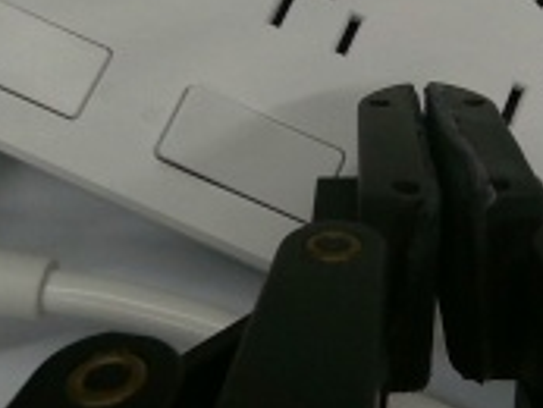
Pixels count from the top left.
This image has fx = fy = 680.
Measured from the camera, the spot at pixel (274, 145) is 115 mm away.
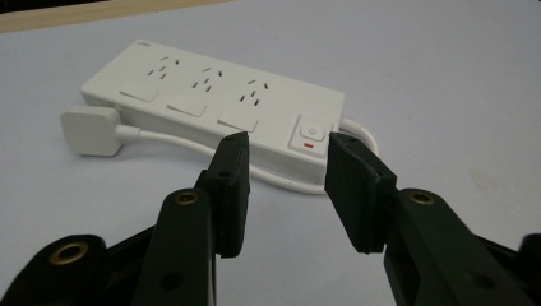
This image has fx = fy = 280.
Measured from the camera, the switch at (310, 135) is 211 mm away.
